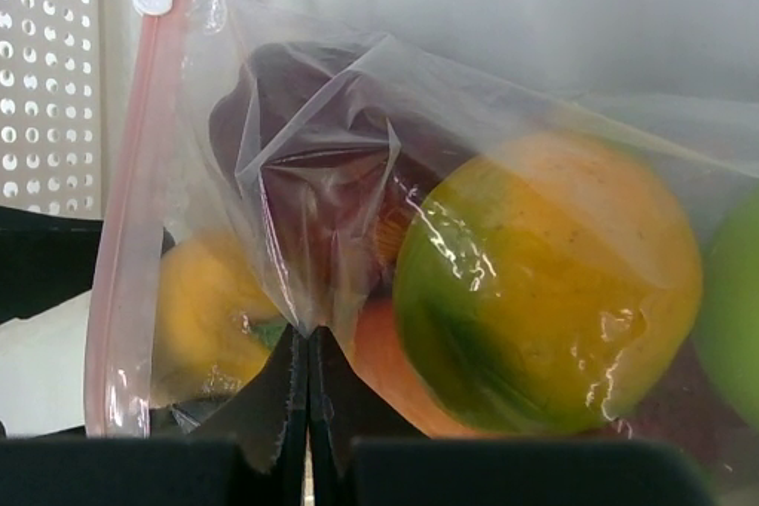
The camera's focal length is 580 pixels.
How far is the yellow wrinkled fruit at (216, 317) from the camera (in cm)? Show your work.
True size ≈ 5.4 cm
Edges: (211, 393), (223, 232)
Size in the image = √((223 - 211)² + (393 - 232)²) = 161 px
Depth = focal length × true size / size in the image = 580 × 5.4 / 161 = 19.5 cm
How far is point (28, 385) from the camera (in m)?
0.369
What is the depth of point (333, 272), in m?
0.170
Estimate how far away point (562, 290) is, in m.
0.133
